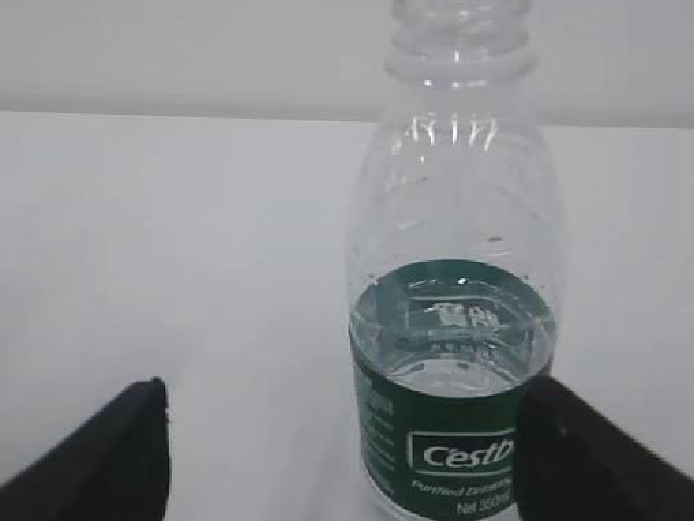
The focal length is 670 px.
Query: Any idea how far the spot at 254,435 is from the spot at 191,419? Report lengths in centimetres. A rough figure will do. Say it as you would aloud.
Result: Three centimetres
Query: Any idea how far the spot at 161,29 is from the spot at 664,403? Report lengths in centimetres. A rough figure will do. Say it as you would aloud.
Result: Forty-two centimetres
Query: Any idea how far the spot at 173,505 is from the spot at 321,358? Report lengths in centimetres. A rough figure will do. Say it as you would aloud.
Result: Nine centimetres
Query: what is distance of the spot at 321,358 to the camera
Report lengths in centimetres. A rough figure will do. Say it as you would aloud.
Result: Thirty centimetres
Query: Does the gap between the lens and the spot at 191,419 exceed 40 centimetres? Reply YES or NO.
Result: NO
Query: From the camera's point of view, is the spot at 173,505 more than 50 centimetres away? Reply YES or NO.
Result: NO
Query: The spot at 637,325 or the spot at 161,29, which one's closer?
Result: The spot at 637,325
